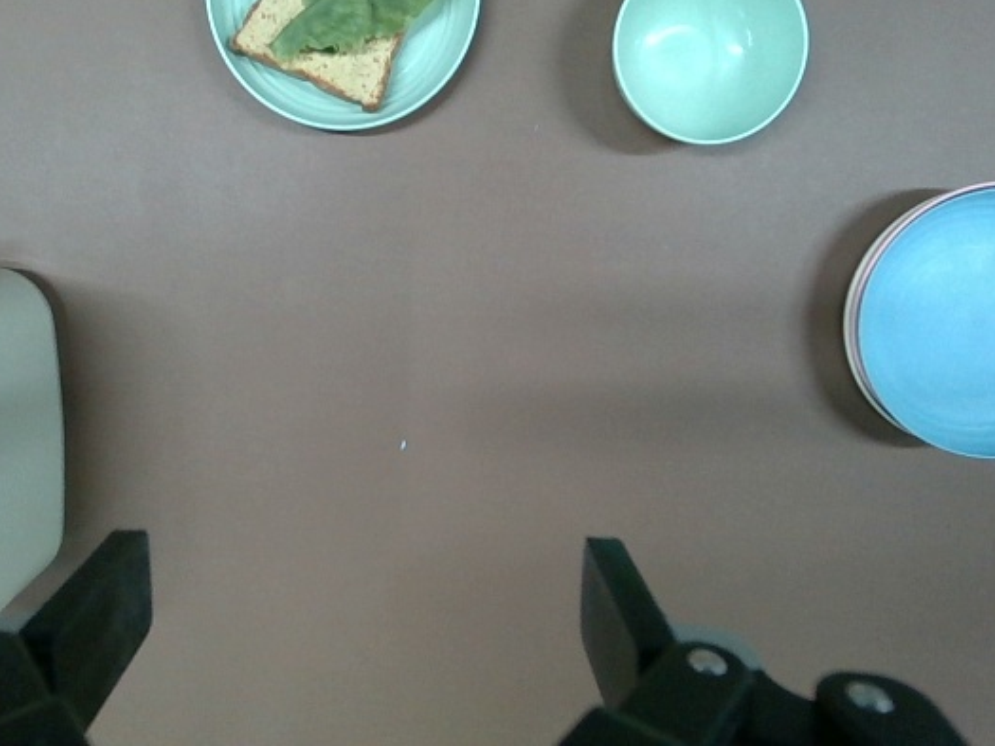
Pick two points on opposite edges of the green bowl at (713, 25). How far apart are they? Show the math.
Actual size ≈ 13.2 cm
Opposite edges: (613, 43), (808, 43)
Size in pixels = 808 - 613 = 195 px
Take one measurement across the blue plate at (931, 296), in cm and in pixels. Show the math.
Actual size ≈ 17.6 cm
Opposite edges: (929, 203), (929, 442)
Size in pixels = 442 - 203 = 239 px
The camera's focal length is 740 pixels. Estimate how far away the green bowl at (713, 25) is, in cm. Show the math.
Depth = focal length * actual size / size in pixels = 740 * 13.2 / 195 = 50.1 cm
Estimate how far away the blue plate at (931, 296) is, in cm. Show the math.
Depth = focal length * actual size / size in pixels = 740 * 17.6 / 239 = 54.5 cm
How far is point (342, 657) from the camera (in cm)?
60.1
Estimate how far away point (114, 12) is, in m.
0.55
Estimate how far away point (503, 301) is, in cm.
57.2
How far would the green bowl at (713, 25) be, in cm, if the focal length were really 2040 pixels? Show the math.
Depth = focal length * actual size / size in pixels = 2040 * 13.2 / 195 = 138.1 cm
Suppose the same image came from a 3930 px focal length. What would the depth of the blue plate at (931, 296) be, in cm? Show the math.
Depth = focal length * actual size / size in pixels = 3930 * 17.6 / 239 = 289.4 cm
